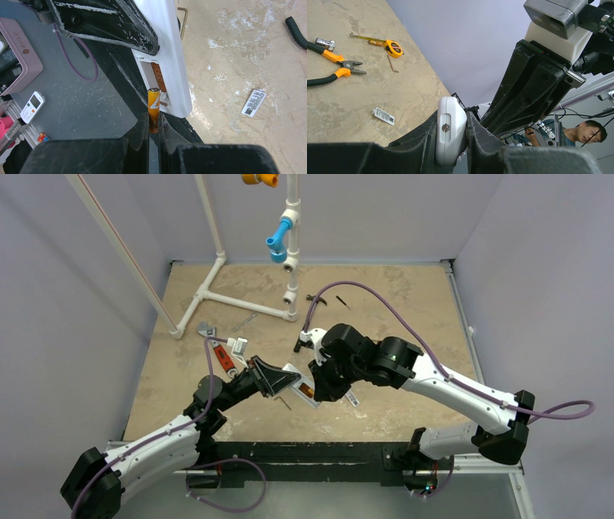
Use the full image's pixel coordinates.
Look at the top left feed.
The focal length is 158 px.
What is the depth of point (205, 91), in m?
0.34
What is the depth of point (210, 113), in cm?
34.5
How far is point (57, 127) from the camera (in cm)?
52.5
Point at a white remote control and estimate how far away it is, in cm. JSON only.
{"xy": [170, 54], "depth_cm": 11.4}
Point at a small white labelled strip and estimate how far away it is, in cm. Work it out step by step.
Location: (254, 102)
Edges: (246, 114), (262, 89)
Span in the image = √((262 - 246)² + (114 - 89)²) = 30 px
True span ≈ 5.9 cm
Distance from the camera = focal length × true span / span in the image = 158 × 5.9 / 30 = 31.1 cm
